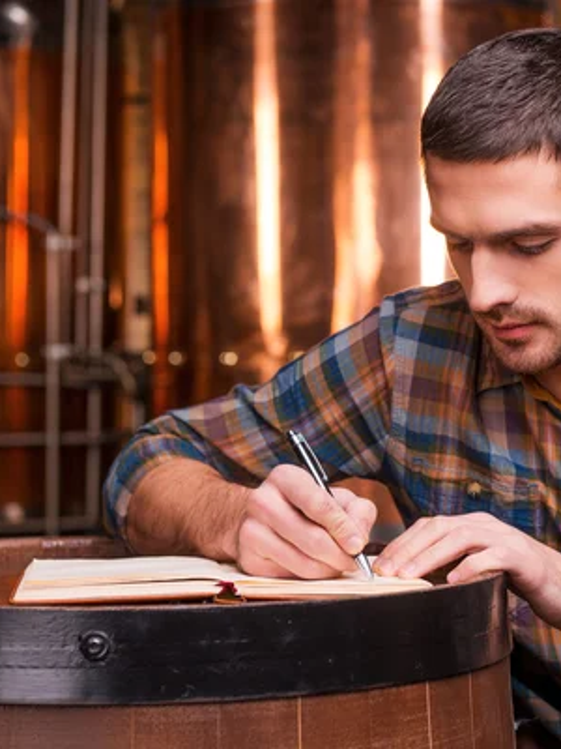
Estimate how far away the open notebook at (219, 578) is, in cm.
145.5
